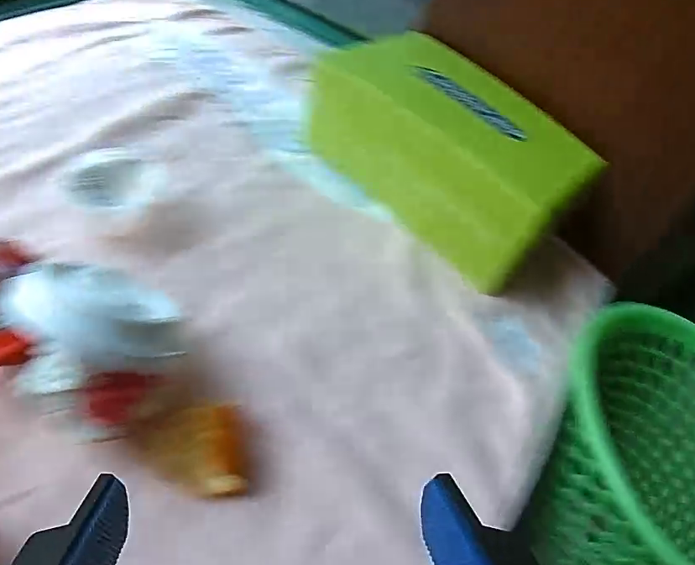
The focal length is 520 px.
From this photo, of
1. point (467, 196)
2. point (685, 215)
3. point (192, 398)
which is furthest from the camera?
point (685, 215)

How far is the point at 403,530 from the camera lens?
9.23 inches

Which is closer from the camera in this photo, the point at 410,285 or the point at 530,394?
the point at 530,394

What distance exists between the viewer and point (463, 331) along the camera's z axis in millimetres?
342

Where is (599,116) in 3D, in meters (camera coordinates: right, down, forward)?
(0.224, -0.150, 0.401)

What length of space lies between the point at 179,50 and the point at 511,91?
0.349 meters

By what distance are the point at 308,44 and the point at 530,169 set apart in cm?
39.6

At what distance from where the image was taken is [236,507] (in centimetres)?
21.7

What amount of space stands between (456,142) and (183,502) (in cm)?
27.6

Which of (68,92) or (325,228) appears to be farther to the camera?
(68,92)

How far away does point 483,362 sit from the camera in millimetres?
328

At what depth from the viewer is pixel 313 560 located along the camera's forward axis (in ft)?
0.692

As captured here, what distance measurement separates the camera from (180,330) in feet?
0.898

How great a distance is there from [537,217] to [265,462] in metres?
0.222

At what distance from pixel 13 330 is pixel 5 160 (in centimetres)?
18.8

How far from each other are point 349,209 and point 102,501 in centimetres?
32.6

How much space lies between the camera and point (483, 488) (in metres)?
0.264

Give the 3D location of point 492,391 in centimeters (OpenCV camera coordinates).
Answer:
(9.3, 6.6, 31.4)

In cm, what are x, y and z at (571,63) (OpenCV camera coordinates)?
(19.9, -19.4, 39.4)

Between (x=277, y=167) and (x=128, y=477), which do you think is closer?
(x=128, y=477)

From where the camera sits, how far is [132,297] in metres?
0.231

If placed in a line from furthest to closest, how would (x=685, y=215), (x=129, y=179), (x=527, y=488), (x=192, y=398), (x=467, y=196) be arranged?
1. (x=685, y=215)
2. (x=467, y=196)
3. (x=129, y=179)
4. (x=527, y=488)
5. (x=192, y=398)

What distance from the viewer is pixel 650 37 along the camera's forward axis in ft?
1.112
